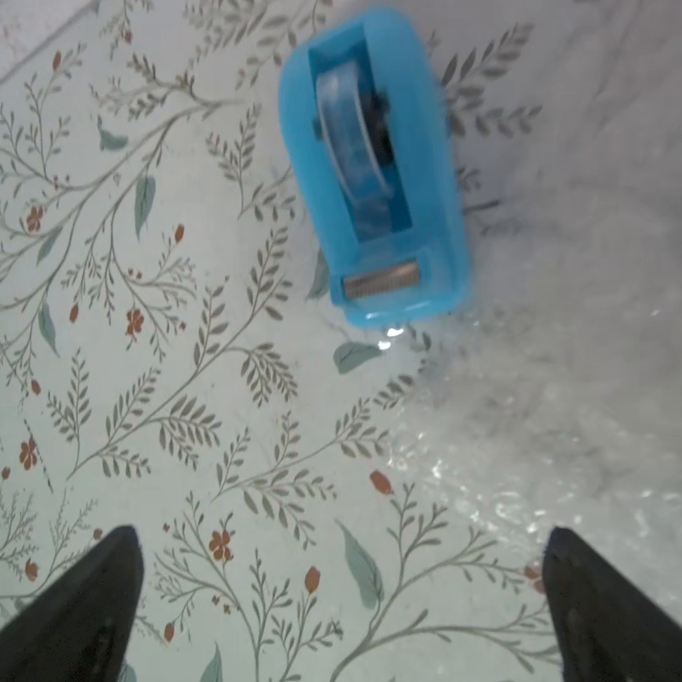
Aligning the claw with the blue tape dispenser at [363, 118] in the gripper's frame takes 5 mm right and 76 mm up.
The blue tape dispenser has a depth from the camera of 136 mm.
